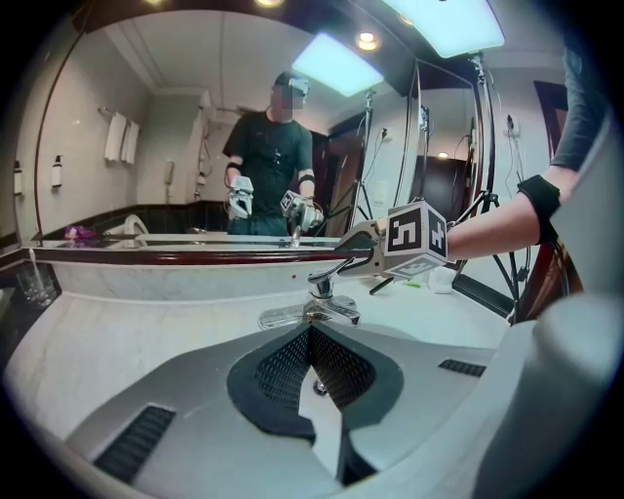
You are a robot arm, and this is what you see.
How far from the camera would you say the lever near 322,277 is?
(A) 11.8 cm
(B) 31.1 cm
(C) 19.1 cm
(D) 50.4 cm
B

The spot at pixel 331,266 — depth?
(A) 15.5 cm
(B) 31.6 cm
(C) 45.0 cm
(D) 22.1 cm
C

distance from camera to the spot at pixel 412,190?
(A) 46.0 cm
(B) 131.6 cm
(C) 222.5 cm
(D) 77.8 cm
D

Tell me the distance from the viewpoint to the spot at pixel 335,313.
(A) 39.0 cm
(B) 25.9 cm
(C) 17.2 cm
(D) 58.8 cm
B

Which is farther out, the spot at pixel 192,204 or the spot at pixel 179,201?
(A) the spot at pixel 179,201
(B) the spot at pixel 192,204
B

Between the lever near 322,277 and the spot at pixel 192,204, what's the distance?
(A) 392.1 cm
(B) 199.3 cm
B

